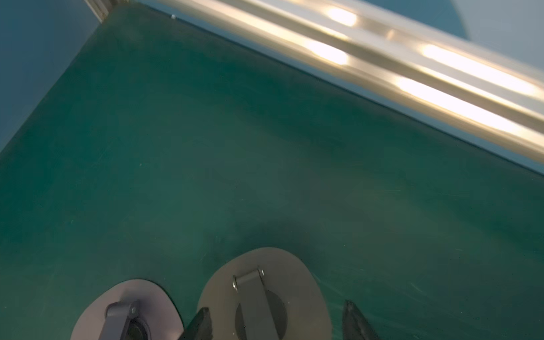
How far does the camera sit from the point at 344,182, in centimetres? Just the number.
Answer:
20.9
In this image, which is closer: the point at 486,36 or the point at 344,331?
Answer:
point at 344,331
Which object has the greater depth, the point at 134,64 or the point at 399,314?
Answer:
point at 134,64
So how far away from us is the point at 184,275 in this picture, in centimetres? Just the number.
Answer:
17.9
